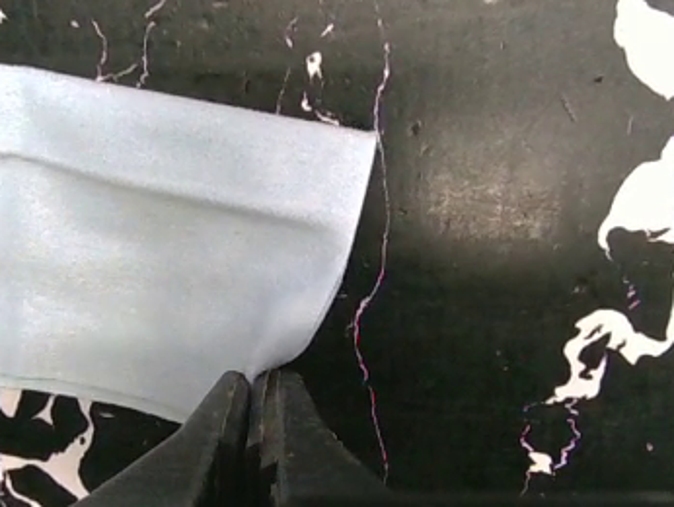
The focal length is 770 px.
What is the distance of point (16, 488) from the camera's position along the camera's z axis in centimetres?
17.3

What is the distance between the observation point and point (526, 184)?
5.95 inches

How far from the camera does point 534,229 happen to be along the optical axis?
0.153 metres

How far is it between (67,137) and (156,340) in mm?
44

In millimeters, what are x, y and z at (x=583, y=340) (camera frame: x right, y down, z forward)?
(51, 18, 160)

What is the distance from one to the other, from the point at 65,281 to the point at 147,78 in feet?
0.142

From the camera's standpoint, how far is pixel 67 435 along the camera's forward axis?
169 millimetres

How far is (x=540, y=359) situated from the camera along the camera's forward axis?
161 mm

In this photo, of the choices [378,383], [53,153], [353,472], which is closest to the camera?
[353,472]

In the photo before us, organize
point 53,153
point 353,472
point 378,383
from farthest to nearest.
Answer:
point 378,383 → point 53,153 → point 353,472

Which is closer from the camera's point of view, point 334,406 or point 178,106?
point 178,106

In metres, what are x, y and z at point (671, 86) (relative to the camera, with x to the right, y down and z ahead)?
(0.061, -0.030, 0.146)

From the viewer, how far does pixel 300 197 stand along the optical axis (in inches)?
5.69

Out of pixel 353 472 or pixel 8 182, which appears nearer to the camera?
pixel 353 472

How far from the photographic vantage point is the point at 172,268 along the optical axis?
150mm

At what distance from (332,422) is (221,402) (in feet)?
0.167

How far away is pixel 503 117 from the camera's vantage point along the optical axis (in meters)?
0.148

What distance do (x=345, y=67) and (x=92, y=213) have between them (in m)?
0.056

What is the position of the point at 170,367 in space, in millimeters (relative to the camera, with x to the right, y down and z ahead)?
(-35, 24, 158)

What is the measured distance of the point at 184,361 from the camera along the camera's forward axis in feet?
0.515

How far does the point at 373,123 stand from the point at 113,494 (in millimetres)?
89

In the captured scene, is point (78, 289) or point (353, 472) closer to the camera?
point (353, 472)

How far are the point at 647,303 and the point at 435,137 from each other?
0.180ft
